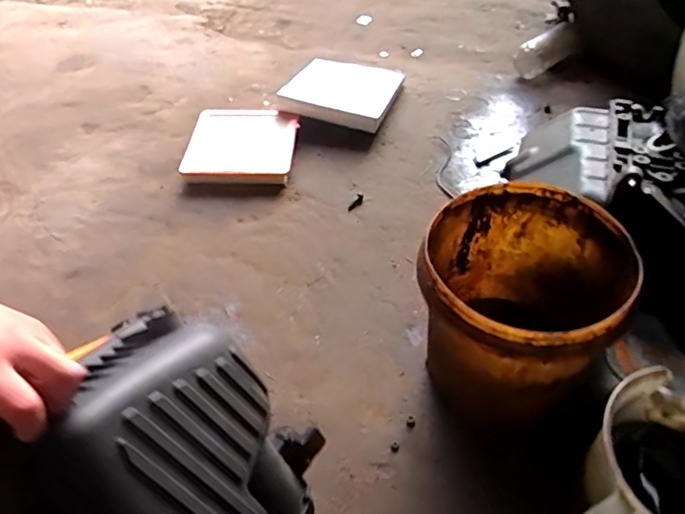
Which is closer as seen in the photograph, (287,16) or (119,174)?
(119,174)

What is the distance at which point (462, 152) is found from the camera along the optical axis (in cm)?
129.3

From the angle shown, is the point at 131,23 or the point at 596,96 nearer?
the point at 596,96

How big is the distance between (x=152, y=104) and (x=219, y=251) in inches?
24.35

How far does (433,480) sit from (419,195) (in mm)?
624

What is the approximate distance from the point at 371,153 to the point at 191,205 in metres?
0.432

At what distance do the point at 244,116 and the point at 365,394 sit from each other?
785mm

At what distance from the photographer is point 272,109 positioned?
4.471 ft

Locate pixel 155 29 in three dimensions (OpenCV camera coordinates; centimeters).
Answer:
(-59.8, -73.0, 176.9)

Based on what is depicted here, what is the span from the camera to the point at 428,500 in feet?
2.483

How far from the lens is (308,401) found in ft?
2.845

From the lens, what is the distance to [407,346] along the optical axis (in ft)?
3.068

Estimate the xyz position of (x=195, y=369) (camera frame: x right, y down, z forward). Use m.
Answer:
(-0.125, 0.096, 0.469)

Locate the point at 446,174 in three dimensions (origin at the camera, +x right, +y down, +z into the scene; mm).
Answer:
(235, -186, 1248)

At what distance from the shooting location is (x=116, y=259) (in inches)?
43.36

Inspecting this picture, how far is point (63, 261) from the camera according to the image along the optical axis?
3.595 feet

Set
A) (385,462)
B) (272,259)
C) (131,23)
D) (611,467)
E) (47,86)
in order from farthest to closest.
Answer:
(131,23) → (47,86) → (272,259) → (385,462) → (611,467)

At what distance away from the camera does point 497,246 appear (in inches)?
34.00

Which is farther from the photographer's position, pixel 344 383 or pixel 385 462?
pixel 344 383

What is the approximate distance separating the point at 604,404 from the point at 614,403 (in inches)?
0.48

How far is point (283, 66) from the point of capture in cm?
165.5

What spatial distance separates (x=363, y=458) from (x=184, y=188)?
725 millimetres

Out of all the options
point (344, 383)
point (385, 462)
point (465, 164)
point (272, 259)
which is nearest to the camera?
point (385, 462)
